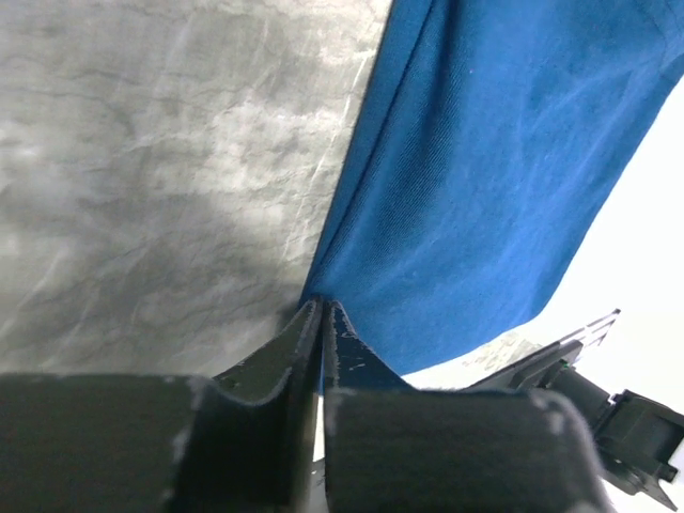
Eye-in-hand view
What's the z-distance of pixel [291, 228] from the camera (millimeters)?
129

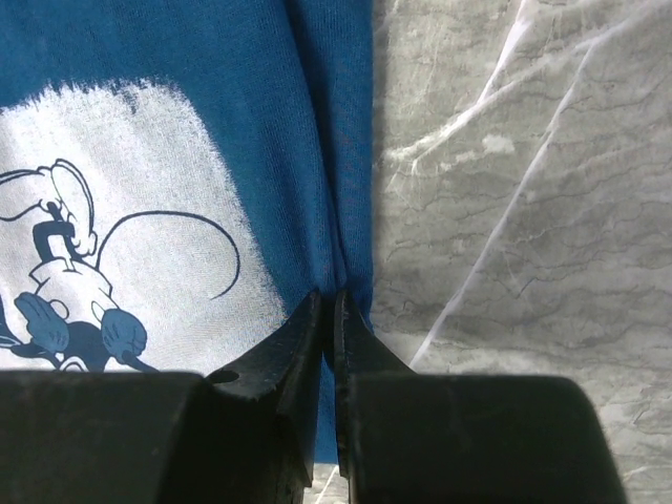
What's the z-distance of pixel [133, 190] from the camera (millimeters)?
134

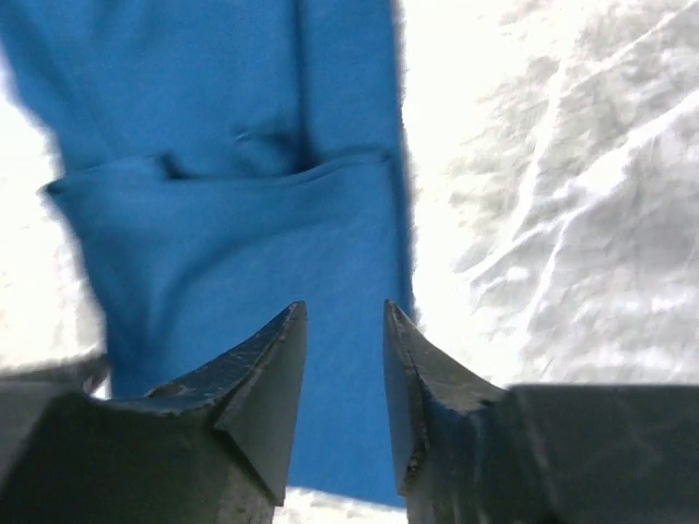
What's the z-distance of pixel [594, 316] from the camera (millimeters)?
190

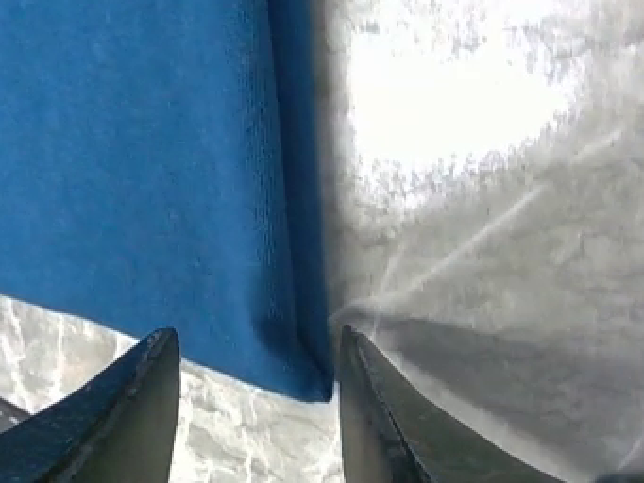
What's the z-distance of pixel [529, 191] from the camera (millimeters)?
125

